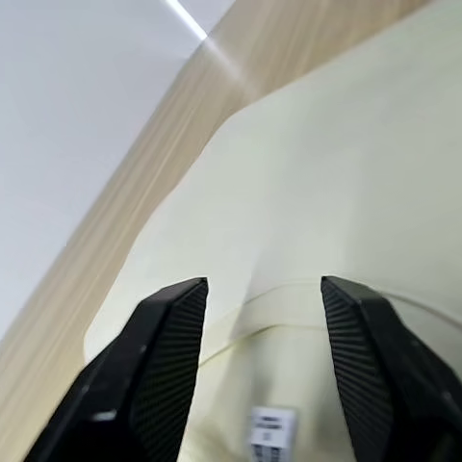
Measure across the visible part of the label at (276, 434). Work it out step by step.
Real span ≈ 1.5 cm
Endpoints: (249, 434), (294, 434)
Apparent span = 294 - 249 = 45 px
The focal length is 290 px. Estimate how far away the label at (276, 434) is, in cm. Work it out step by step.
Distance = focal length · real span / apparent span = 290 · 1.5 / 45 = 9.7 cm
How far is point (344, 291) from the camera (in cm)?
7.9
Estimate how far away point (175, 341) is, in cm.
7.2
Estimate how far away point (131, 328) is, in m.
0.066
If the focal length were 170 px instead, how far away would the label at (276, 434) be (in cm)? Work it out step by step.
Distance = focal length · real span / apparent span = 170 · 1.5 / 45 = 5.7 cm
